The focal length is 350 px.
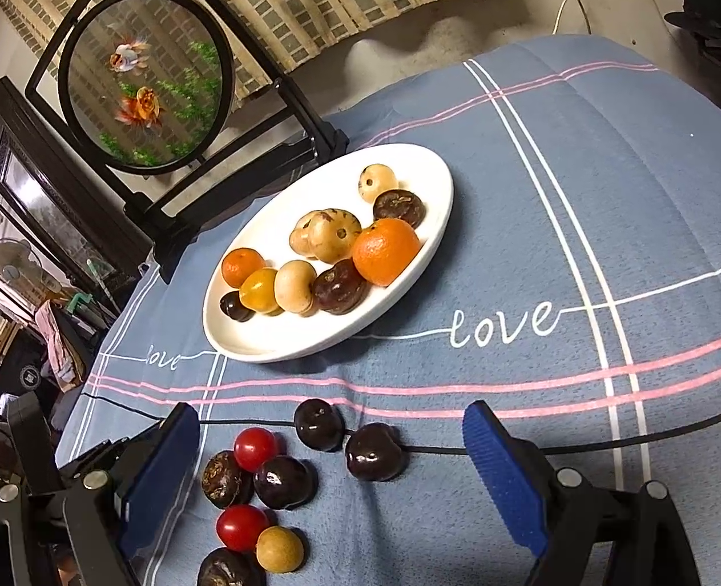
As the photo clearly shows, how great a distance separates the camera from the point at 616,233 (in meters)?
0.17

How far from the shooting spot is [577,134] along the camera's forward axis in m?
0.23

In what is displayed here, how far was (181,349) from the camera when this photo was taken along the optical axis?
1.154 feet

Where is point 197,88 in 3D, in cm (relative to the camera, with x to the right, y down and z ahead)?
(-20.8, -27.4, 37.0)

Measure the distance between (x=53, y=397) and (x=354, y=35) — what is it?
410.0cm

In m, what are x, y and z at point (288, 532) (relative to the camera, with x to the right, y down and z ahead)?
(-0.037, 0.130, 0.157)

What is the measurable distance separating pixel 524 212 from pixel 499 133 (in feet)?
0.37

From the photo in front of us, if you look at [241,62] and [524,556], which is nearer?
[524,556]

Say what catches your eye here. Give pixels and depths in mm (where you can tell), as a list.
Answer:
- blue cloth [652, 194]
- white oval plate [430, 165]: 280 mm
- black-framed round goldfish screen [147, 80]: 348 mm

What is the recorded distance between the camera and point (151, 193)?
134.2 centimetres

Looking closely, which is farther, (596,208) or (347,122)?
(347,122)

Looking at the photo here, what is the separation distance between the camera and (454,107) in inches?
14.13

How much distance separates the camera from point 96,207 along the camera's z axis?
4.151 feet

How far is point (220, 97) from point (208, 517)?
0.46 meters

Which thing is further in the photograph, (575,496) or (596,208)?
(596,208)

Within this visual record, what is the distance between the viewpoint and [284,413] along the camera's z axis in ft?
0.75

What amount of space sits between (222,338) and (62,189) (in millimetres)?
1531

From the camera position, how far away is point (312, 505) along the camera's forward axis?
174mm
